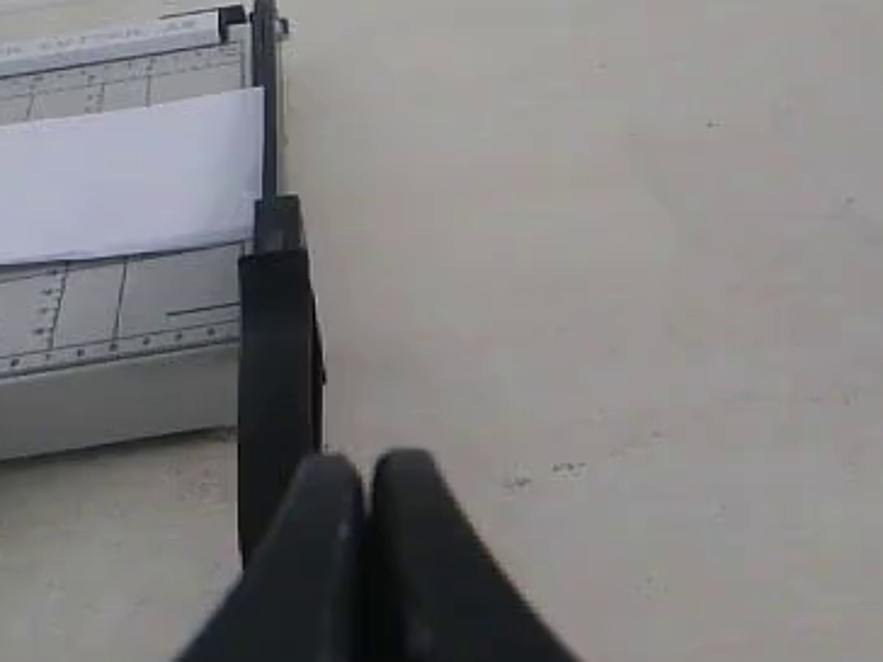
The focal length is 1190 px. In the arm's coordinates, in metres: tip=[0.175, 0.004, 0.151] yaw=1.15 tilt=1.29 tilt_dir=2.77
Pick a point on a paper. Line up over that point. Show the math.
Paper: at (163, 178)
Going straight down, the gripper lands: below the picture
Offset right in the picture: about -0.096 m
Offset up in the picture: about 0.286 m
Picture right, in the arm's axes = (cos(yaw), sin(yaw)) = (cos(1.15), sin(1.15)) = (0.408, 0.913)
Picture up, in the arm's axes = (-sin(yaw), cos(yaw)) = (-0.913, 0.408)
Move = offset right * picture right + offset up * picture up = -0.096 * (0.408, 0.913) + 0.286 * (-0.913, 0.408) = (-0.300, 0.029) m
New position = tip + move = (0.175, 0.004) + (-0.300, 0.029) = (-0.125, 0.033) m
Length of the move = sqrt((-0.300)^2 + 0.029^2) = 0.301 m
Already lined up (within 0.02 m)? 0.301 >= 0.02, so no
